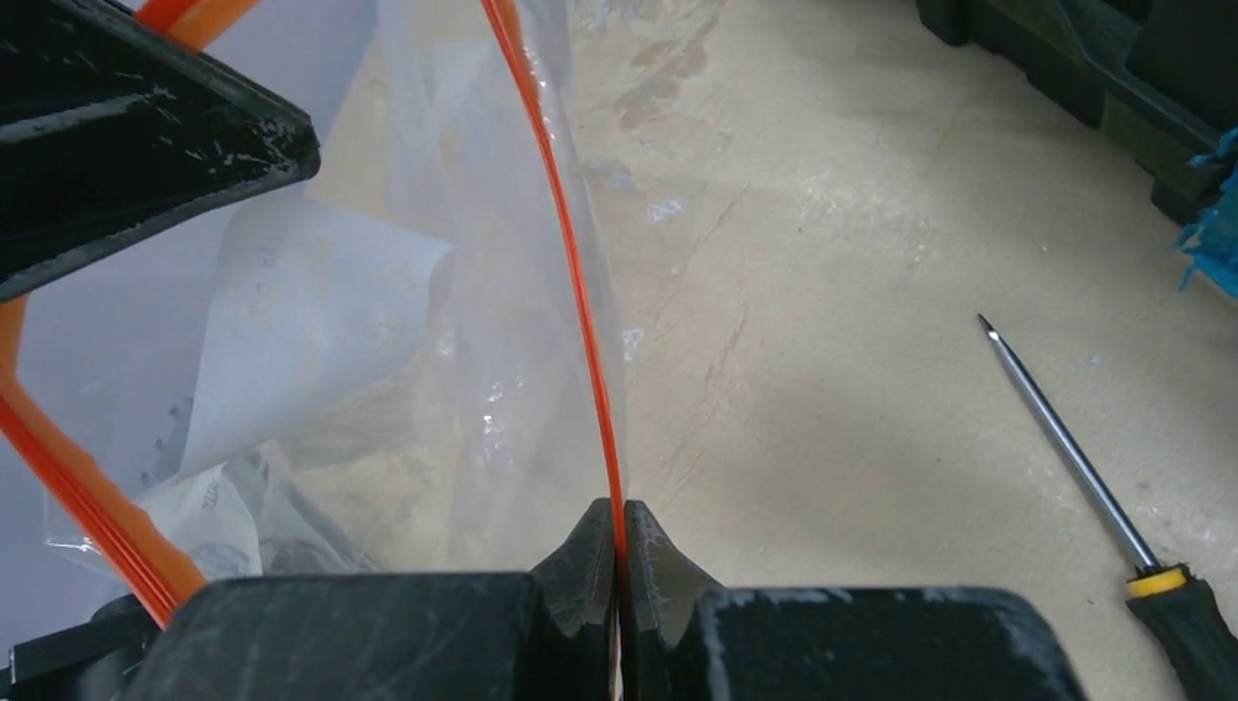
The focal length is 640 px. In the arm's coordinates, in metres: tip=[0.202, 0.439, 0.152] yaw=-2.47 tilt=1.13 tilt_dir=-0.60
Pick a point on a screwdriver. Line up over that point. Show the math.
Screwdriver: pixel (1171, 602)
Spot straight below the gripper: (794, 533)
Gap right in the picture ≈ 0.116 m
Gap up in the picture ≈ -0.023 m
Picture right, in the arm's axes = (cos(yaw), sin(yaw)) = (cos(-2.47), sin(-2.47)) = (-0.783, -0.622)
Picture up, in the arm's axes = (-sin(yaw), cos(yaw)) = (0.622, -0.783)
Move = gap right × picture right + gap up × picture up = 0.116 × (-0.783, -0.622) + (-0.023) × (0.622, -0.783) = (-0.105, -0.054) m
Target = tip + move = (0.202, 0.439) + (-0.105, -0.054) = (0.097, 0.385) m
Length of the move = √((-0.105)² + (-0.054)²) = 0.118 m
Lined up before the move (within 0.02 m)? 0.118 ≥ 0.02, so no
